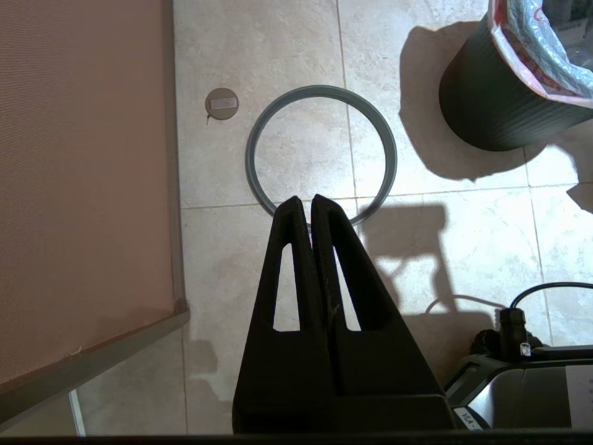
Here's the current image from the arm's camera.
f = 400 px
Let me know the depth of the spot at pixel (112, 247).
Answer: 15.7 in
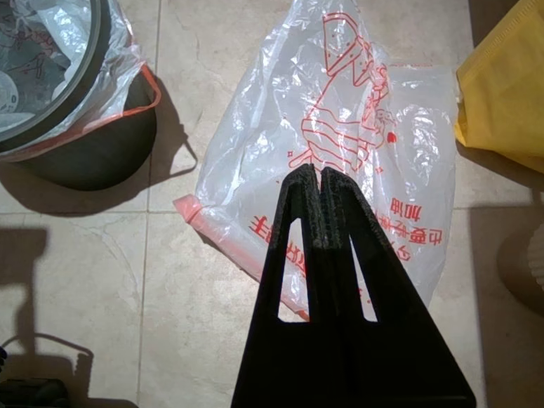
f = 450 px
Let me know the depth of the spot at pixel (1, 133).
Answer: 17.1 in
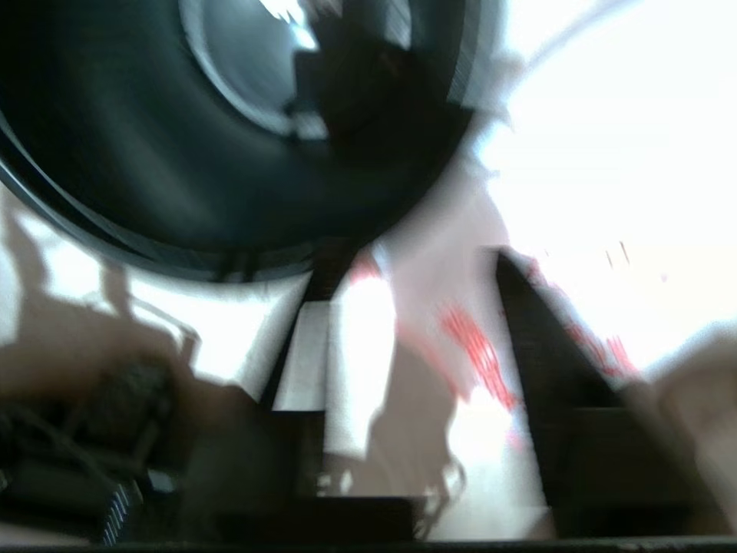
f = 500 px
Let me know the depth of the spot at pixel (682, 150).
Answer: 16.1 in
